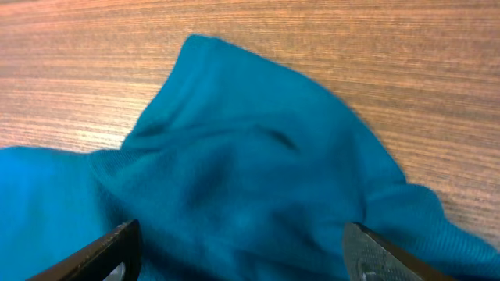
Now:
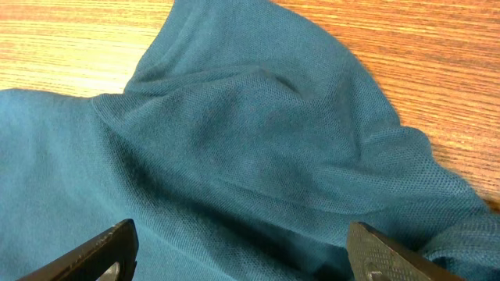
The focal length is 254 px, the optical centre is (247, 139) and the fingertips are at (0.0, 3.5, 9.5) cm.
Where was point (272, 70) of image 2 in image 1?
[269, 125]
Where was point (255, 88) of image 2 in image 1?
[250, 144]
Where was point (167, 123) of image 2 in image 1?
[160, 181]
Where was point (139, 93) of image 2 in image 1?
[135, 148]
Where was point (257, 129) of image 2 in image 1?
[253, 187]
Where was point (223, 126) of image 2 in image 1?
[216, 184]
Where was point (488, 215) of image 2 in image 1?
out of view
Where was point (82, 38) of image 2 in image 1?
[90, 94]
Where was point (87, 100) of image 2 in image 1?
[83, 156]
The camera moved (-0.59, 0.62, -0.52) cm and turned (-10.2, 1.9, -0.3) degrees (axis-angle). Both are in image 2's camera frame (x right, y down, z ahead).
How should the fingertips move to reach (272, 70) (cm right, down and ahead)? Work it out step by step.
Same point in image 1: (269, 125)
Lens distortion: small, but the shift is too small to rely on once the turn is undone
Depth by eye ~ 15.4 cm
Right of the camera = (x - centre x) * depth / focal length = (272 - 247) * 15.4 / 254 = 1.5 cm
Down from the camera = (y - centre y) * depth / focal length = (70 - 139) * 15.4 / 254 = -4.2 cm
Offset = (right, down, depth) - fingertips = (1.5, -4.2, 15.4) - (0.0, 3.5, 9.5) = (1.5, -7.7, 5.9) cm
Between the fingers? no
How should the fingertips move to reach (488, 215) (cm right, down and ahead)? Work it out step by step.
Same point in image 1: out of view, so can't triangulate
Depth by eye ~ 11.1 cm
Right of the camera = (x - centre x) * depth / focal length = (488 - 247) * 11.1 / 254 = 10.5 cm
Down from the camera = (y - centre y) * depth / focal length = (215 - 139) * 11.1 / 254 = 3.3 cm
Offset = (right, down, depth) - fingertips = (10.5, 3.3, 11.1) - (0.0, 3.5, 9.5) = (10.5, -0.2, 1.6) cm
Between the fingers? no
